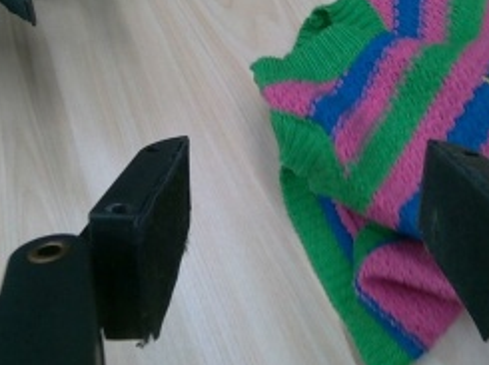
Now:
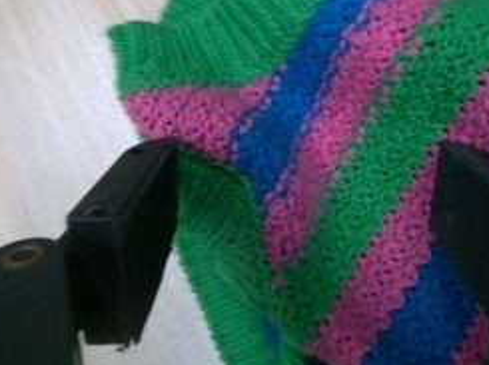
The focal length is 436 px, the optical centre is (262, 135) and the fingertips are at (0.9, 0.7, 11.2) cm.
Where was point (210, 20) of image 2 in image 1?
[305, 54]
